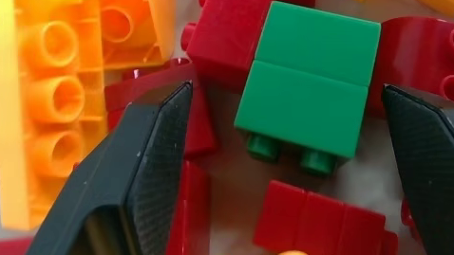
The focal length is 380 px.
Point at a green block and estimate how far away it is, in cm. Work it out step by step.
Position in the image: (333, 46)
Edge pixels: (263, 31), (375, 55)
Apparent span = √((375 − 263)² + (55 − 31)²) = 115 px
Actual span ≈ 3.0 cm
Depth = focal length × actual span / apparent span = 380 × 3.0 / 115 = 9.9 cm
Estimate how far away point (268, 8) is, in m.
0.105
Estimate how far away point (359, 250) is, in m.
0.089
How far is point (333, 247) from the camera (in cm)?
9.0
